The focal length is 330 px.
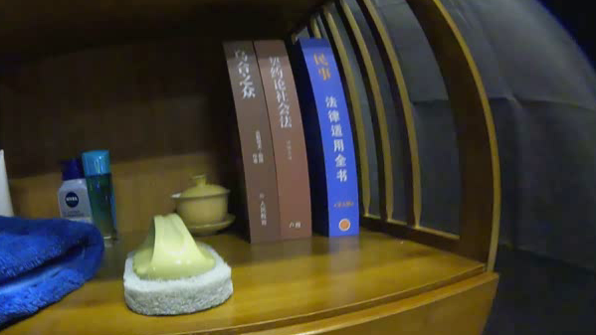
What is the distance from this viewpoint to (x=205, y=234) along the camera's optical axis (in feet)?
1.27

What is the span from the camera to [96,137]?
0.43 meters

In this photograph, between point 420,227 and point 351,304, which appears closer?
point 351,304

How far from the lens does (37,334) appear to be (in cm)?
11.4

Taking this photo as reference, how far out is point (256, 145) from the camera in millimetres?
352

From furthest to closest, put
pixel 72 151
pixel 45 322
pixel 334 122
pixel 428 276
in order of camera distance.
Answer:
pixel 72 151, pixel 334 122, pixel 428 276, pixel 45 322

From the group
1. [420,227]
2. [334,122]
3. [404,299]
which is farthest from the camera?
[334,122]

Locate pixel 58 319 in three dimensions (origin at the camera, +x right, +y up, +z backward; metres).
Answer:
(-0.142, -0.105, -0.137)

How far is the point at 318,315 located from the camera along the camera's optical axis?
170 millimetres

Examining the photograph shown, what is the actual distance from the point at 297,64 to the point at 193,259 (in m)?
0.30

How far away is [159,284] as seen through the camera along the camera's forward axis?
0.16 metres

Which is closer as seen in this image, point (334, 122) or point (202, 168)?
point (334, 122)

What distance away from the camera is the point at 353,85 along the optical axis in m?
0.43

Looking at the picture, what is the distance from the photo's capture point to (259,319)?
16.1 centimetres

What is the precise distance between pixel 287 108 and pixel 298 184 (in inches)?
3.81

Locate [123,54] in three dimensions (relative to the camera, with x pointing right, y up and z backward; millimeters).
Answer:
(-257, 232, -458)

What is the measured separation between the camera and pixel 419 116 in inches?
33.11

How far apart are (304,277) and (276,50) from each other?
0.945 ft

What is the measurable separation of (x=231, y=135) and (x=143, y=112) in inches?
6.75

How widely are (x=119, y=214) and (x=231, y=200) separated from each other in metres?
0.18

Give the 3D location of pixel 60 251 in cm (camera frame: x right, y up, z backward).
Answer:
(-18.2, -6.9, -19.5)

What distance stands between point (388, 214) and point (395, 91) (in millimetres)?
157

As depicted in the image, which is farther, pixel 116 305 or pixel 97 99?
pixel 97 99
